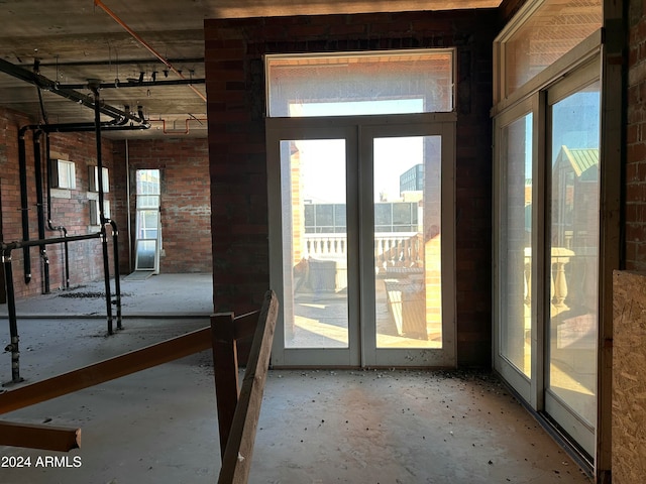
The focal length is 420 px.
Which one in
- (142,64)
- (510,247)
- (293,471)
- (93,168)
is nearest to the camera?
(293,471)

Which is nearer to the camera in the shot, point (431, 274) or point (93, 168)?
point (431, 274)

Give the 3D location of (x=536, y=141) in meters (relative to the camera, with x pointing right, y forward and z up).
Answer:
(1.32, 2.61, 0.62)

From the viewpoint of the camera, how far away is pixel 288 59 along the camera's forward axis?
3533 mm

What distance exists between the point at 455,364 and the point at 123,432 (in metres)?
2.50

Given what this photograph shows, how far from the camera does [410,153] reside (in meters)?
3.46

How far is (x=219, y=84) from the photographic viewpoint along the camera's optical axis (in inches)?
138

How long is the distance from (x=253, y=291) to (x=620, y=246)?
2.60 metres

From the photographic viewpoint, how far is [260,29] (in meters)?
3.45

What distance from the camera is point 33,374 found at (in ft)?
11.6

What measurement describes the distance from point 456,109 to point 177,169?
8328 mm

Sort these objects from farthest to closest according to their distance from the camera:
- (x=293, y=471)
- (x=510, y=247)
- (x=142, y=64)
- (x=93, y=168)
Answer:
1. (x=93, y=168)
2. (x=142, y=64)
3. (x=510, y=247)
4. (x=293, y=471)

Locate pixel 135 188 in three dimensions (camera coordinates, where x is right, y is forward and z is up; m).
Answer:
(-4.58, 10.35, 1.32)

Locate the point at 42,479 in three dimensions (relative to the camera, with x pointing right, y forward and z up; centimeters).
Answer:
(-143, 217, -122)

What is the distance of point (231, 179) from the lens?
356 cm

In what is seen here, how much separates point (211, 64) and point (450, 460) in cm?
332

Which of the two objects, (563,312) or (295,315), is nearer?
(563,312)

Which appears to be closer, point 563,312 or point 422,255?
point 563,312

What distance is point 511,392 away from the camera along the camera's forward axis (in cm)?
304

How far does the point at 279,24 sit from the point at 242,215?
5.17ft

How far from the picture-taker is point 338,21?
3398 mm

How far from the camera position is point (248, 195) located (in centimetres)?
355

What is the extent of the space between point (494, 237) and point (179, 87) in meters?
4.84
